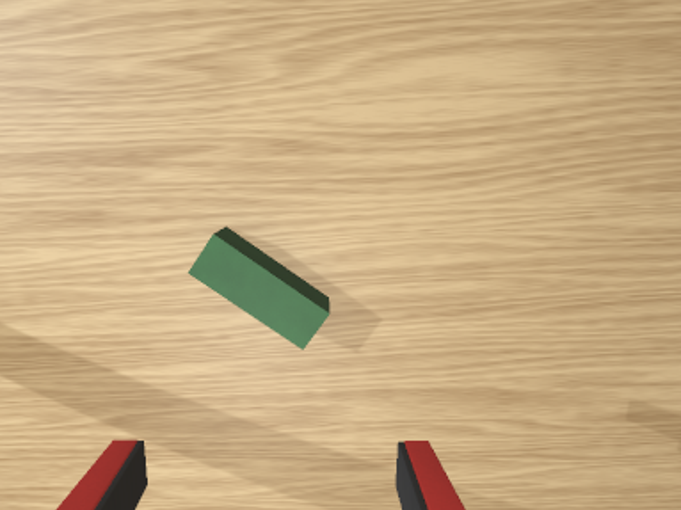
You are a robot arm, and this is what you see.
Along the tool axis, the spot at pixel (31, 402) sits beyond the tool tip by 33.0 centimetres.
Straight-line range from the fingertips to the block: 26.9 centimetres.
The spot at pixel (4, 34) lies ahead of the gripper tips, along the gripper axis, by 32.9 centimetres.
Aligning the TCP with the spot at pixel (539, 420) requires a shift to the right.
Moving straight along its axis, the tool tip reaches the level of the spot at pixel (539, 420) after 31.6 centimetres.
